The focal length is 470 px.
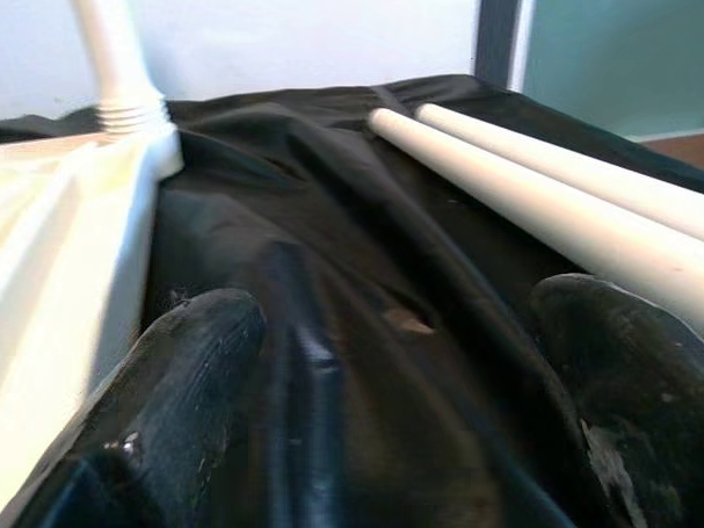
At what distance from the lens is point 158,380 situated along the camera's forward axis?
65 millimetres

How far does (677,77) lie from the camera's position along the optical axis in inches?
32.69

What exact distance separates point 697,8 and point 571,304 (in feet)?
3.357

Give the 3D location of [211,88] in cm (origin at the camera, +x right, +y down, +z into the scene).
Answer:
(-18.0, -22.5, 59.6)

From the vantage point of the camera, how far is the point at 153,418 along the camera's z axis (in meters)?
0.061

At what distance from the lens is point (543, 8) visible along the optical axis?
2.389ft

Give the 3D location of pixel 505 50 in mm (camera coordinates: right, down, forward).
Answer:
(238, -332, 714)

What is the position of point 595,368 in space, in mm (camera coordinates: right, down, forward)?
(41, 17, 77)

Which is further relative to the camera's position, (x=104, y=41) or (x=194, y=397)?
(x=104, y=41)

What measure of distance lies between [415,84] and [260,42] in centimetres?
22.9

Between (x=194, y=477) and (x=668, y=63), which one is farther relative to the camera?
(x=668, y=63)

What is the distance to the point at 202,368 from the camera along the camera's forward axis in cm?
7.1

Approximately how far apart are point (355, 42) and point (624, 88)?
52.5cm

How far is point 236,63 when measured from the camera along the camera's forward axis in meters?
0.590

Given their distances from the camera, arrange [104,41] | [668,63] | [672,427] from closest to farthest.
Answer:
[672,427], [104,41], [668,63]

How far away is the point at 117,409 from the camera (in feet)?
0.199

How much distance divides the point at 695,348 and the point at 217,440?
0.237ft

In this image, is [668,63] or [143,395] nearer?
[143,395]

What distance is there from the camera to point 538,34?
2.434ft

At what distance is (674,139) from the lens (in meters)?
0.852

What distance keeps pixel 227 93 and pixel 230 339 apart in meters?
0.587

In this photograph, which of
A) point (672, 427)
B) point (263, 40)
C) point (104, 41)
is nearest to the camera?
point (672, 427)
